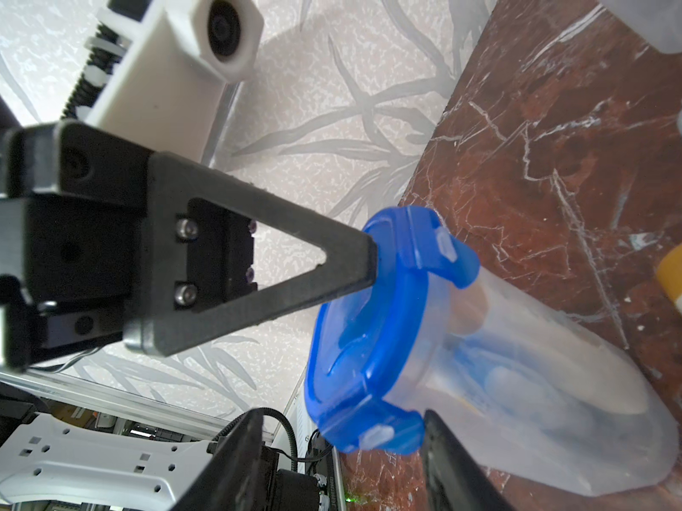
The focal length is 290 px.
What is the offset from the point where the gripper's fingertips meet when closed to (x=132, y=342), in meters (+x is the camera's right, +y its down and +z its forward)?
(-0.072, -0.023, 0.003)

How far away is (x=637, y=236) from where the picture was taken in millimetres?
166

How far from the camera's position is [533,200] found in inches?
9.56

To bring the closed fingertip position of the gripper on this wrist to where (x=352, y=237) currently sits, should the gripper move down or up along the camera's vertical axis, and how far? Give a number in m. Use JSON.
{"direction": "up", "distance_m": 0.057}

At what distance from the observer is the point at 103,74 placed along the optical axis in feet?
0.404

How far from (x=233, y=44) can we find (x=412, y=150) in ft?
1.615

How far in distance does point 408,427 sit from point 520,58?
41.0cm

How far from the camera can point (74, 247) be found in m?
0.087

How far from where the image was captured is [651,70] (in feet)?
0.638

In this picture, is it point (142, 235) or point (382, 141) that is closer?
point (142, 235)

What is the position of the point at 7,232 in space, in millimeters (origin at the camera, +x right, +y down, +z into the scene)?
(-90, -6, 76)

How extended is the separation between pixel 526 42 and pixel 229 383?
767 millimetres

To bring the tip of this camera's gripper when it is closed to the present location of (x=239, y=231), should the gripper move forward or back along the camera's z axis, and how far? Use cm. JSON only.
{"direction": "forward", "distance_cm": 2.7}

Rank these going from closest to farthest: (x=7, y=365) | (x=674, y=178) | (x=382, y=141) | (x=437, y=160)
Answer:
(x=7, y=365)
(x=674, y=178)
(x=437, y=160)
(x=382, y=141)

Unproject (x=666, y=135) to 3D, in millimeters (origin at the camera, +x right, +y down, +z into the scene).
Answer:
(191, -66, 171)

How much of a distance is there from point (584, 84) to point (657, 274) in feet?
0.563

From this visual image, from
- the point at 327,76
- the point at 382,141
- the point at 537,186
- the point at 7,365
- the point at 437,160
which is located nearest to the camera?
the point at 7,365

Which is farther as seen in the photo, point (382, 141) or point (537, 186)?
point (382, 141)

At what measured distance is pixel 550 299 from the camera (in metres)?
0.197

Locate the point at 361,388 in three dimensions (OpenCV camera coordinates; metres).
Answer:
(0.006, 0.038, 0.088)

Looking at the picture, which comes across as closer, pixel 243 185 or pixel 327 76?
pixel 243 185

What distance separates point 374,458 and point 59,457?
0.317m

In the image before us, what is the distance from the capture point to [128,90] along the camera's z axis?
104 mm

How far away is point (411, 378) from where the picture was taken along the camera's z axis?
0.088 metres

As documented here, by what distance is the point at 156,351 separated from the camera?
9.5 cm

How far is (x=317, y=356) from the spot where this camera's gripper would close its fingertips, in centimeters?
3.2

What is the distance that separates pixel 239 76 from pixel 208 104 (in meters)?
0.018
